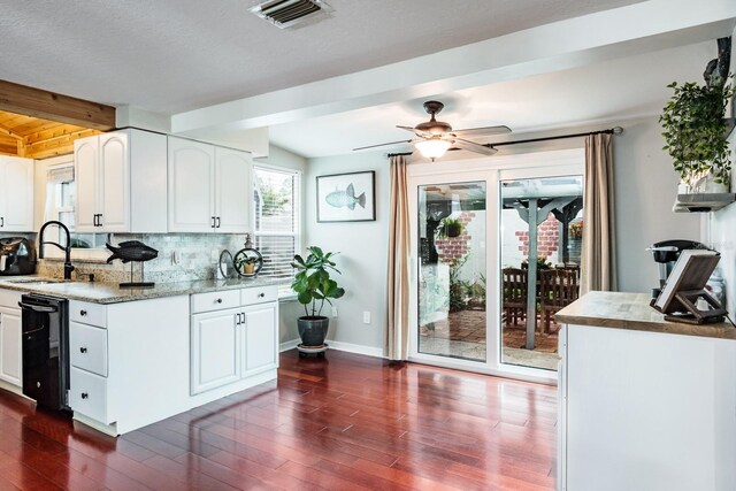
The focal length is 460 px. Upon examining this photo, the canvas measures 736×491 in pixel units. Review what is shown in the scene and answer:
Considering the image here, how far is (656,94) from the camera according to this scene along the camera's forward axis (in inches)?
128

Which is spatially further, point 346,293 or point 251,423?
point 346,293

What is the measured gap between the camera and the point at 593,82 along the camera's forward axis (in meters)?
3.05

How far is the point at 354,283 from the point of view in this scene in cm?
522

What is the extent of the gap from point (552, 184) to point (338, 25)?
2722mm

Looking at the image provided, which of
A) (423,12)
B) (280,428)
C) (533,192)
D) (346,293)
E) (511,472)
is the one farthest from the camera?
(346,293)

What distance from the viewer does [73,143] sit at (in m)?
4.12

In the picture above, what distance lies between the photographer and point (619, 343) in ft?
6.63

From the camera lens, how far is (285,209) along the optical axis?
538 cm

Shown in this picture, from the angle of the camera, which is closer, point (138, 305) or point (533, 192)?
point (138, 305)

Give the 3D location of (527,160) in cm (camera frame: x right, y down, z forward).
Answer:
(146, -78, 416)

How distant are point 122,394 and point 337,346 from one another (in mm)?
2654

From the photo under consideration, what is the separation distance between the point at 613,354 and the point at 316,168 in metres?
4.11

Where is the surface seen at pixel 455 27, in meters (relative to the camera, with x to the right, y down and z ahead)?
(0.41, -1.03, 2.14)

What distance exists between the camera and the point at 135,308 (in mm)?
3105

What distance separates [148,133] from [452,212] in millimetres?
2865

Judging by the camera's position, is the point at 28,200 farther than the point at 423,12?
Yes

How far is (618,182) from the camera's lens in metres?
3.76

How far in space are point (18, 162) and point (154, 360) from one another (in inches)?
110

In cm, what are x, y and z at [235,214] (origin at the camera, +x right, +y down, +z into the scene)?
(-125, -29, 427)

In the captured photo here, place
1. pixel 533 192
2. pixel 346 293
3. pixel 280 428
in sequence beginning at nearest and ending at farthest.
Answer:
pixel 280 428 → pixel 533 192 → pixel 346 293

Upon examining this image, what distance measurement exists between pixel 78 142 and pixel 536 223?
13.5 feet

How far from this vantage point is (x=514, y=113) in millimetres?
3646
